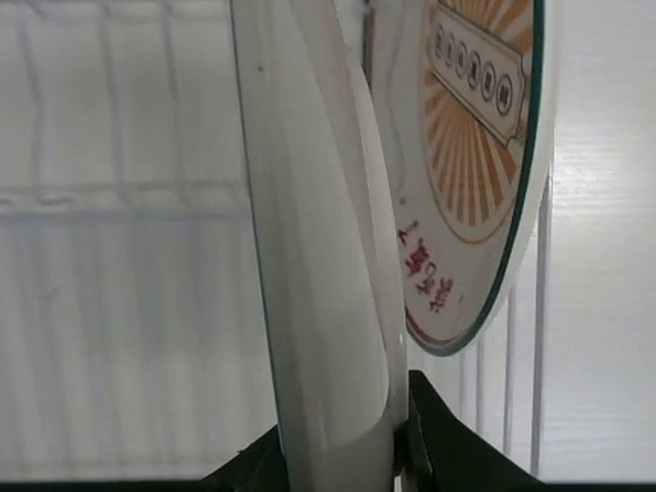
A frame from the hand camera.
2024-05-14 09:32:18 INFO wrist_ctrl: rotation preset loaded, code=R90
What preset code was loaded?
R90
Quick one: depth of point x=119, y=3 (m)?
0.333
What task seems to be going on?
Possibly placing or removing dishes at a wire rack
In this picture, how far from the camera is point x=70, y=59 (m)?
0.338
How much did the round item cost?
Can't tell from the photo
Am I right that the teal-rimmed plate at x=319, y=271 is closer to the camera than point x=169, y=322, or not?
yes
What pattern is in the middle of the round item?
Orange and cream sunburst rays
